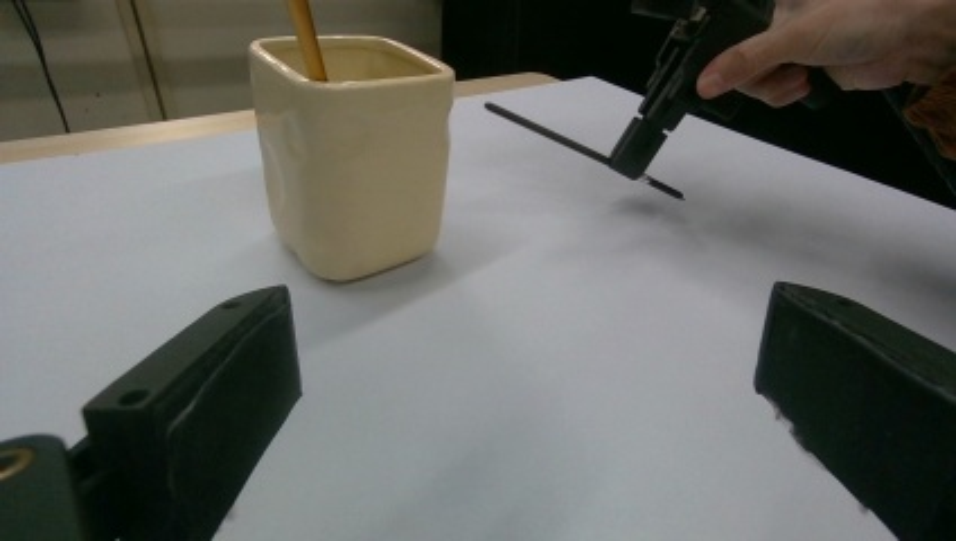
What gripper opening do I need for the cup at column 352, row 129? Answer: around 9.7 cm
